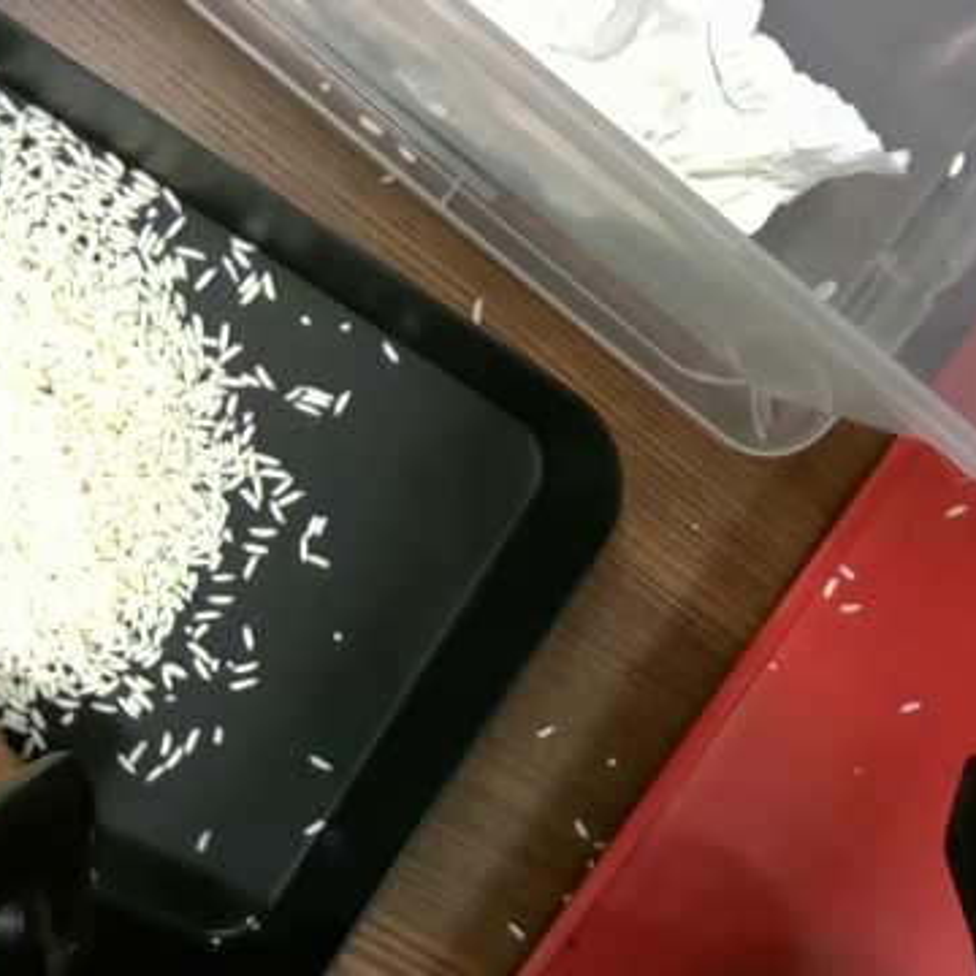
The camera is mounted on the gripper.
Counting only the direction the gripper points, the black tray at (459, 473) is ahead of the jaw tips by 5.5 inches.
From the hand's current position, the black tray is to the left.
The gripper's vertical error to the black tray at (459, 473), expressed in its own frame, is 1.0 inches down.
